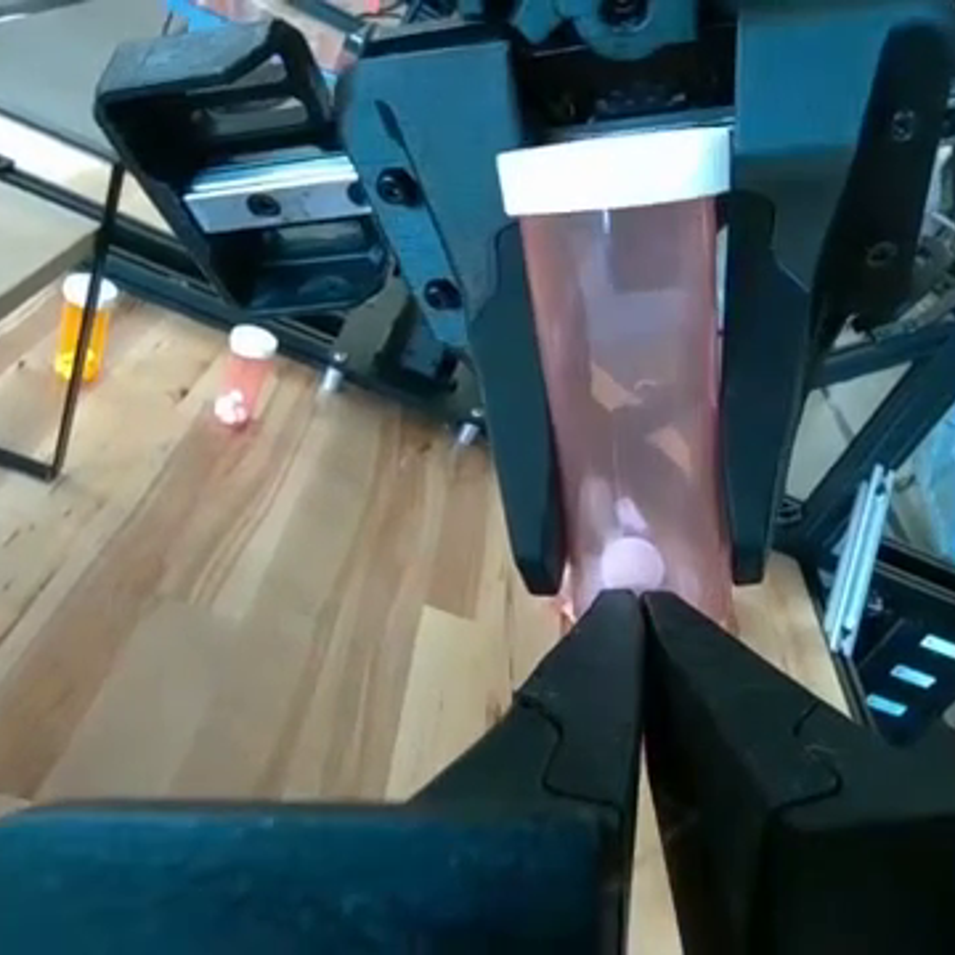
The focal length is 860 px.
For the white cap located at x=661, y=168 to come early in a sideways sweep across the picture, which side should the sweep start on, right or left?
right
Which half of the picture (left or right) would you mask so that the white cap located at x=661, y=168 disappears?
right
